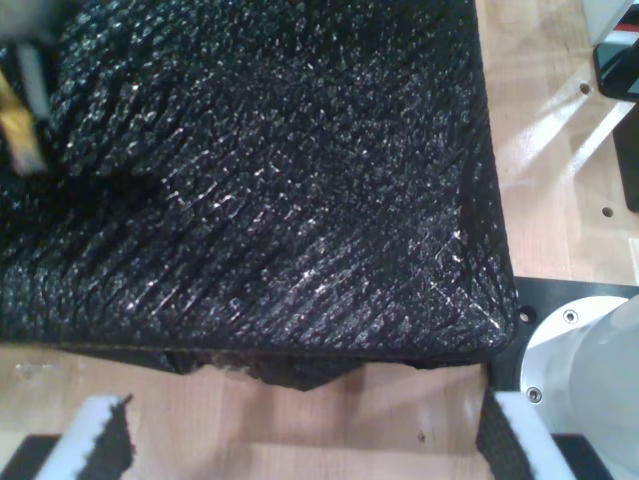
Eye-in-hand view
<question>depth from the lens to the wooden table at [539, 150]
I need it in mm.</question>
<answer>418 mm</answer>
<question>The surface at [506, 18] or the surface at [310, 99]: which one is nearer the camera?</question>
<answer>the surface at [310, 99]</answer>
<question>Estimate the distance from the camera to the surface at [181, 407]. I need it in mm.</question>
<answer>330 mm</answer>
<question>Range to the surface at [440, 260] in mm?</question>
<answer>276 mm</answer>
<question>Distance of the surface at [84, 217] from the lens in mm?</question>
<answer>267 mm</answer>
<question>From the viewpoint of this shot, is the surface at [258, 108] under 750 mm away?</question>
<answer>yes</answer>
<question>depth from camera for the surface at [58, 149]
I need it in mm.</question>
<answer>279 mm</answer>
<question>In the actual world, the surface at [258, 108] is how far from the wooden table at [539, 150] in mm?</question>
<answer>216 mm</answer>
